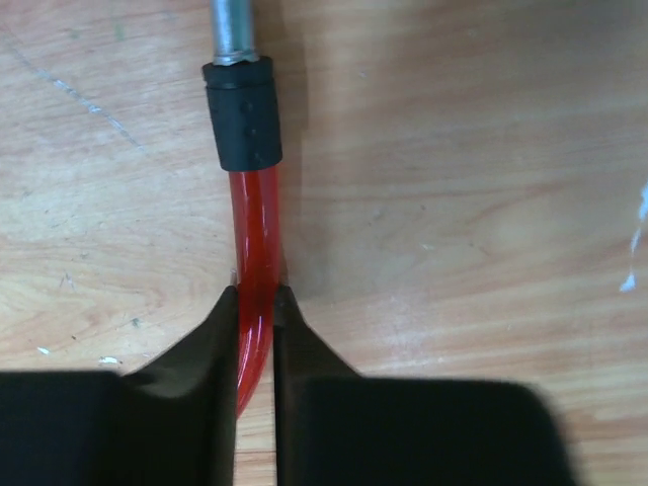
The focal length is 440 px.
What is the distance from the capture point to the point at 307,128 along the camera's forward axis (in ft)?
0.391

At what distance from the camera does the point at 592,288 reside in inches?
6.09

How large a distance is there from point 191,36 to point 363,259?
0.083m

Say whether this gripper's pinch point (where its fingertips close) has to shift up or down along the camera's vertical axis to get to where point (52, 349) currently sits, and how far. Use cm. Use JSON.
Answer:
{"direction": "down", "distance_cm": 2.4}

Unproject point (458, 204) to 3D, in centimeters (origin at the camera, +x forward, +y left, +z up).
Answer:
(13.5, -4.0, 1.2)

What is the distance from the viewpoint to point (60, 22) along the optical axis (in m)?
0.101

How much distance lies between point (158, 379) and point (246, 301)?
2.27 inches

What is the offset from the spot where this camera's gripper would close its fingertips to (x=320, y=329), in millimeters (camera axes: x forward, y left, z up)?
(13, -20, -13)

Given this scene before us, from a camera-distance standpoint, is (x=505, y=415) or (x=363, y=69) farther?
(x=363, y=69)

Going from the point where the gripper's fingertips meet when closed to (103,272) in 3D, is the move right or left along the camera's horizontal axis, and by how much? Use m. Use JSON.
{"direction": "left", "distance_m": 0.054}

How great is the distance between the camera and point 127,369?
0.169 meters

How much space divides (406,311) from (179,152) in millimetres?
93

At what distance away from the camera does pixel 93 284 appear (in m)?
0.145

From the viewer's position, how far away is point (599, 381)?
18.1 cm

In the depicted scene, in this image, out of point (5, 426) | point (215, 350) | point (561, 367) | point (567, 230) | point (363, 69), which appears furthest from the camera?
point (561, 367)

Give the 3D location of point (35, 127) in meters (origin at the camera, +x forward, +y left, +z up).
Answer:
(0.114, 0.081, 0.033)

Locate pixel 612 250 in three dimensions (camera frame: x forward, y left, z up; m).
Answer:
(0.147, -0.090, -0.002)

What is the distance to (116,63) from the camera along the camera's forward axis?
0.350 feet

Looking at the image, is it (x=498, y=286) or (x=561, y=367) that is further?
(x=561, y=367)

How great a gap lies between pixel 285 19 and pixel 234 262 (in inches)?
2.94

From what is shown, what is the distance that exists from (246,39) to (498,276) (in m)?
0.108

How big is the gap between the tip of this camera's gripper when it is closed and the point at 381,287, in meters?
0.041

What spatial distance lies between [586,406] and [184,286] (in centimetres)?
16.9

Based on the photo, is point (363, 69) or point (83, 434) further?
point (363, 69)

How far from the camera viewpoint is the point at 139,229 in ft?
0.439

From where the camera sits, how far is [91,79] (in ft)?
0.356

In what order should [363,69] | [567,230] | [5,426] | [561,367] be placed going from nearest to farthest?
[5,426] → [363,69] → [567,230] → [561,367]
